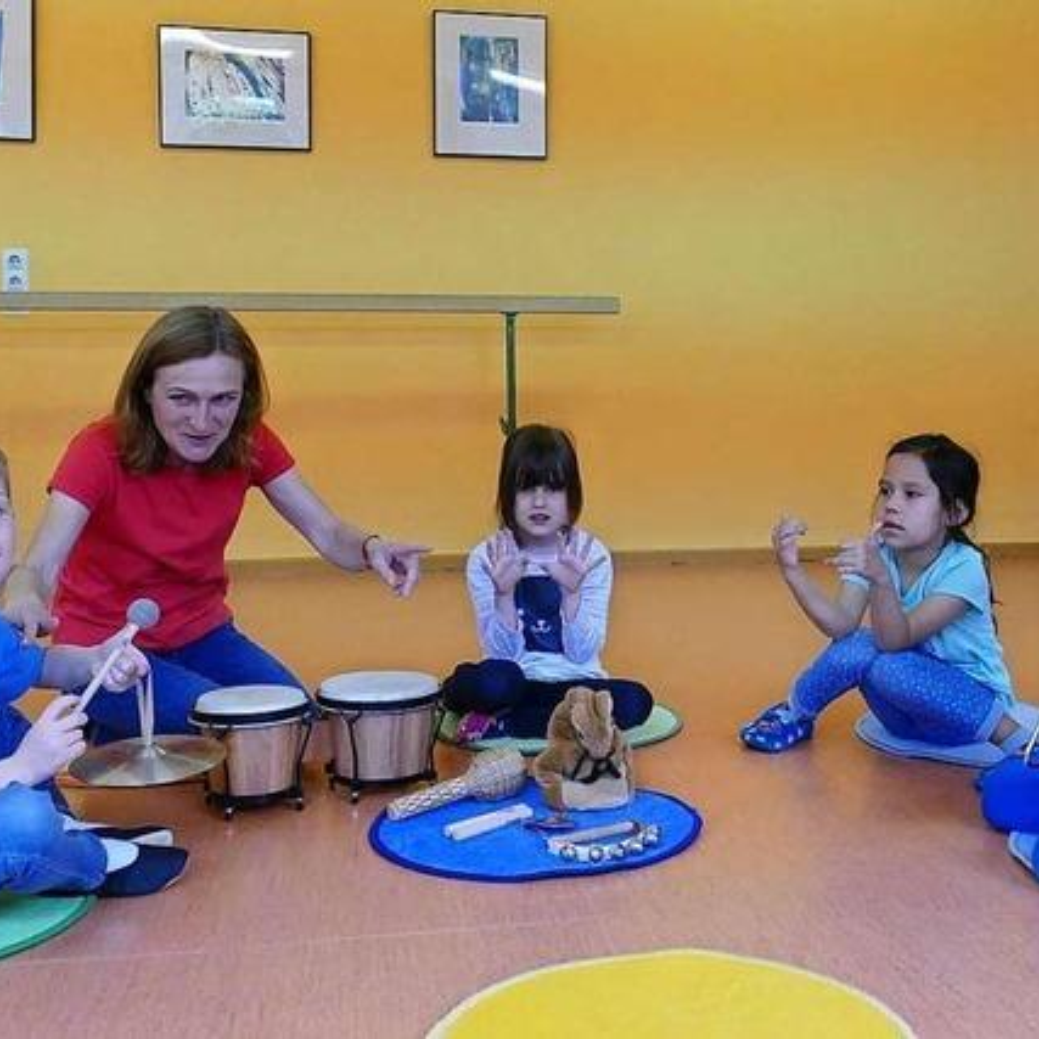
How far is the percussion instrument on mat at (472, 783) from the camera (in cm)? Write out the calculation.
Edge pixels: (388, 804), (527, 774)
Physical size ≈ 23.5 cm
Size in pixels = √((527 − 388)² + (804 − 774)²) = 142 px
Focal length ≈ 1350 px
Depth = focal length × physical size ÷ size in pixels = 1350 × 23.5 ÷ 142 = 223.4 cm
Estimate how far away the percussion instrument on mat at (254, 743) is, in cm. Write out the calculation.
Edge pixels: (228, 686), (228, 818)
Physical size ≈ 21.3 cm
Size in pixels = 818 − 686 = 132 px
Depth = focal length × physical size ÷ size in pixels = 1350 × 21.3 ÷ 132 = 217.8 cm
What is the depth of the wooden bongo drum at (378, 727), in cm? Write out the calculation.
Edge pixels: (355, 671), (355, 802)
Physical size ≈ 22.1 cm
Size in pixels = 802 − 671 = 131 px
Depth = focal length × physical size ÷ size in pixels = 1350 × 22.1 ÷ 131 = 227.7 cm
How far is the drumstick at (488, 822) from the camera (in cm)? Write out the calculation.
Edge pixels: (445, 836), (532, 809)
Physical size ≈ 14.3 cm
Size in pixels = √((532 − 445)² + (836 − 809)²) = 91 px
Depth = focal length × physical size ÷ size in pixels = 1350 × 14.3 ÷ 91 = 212.1 cm
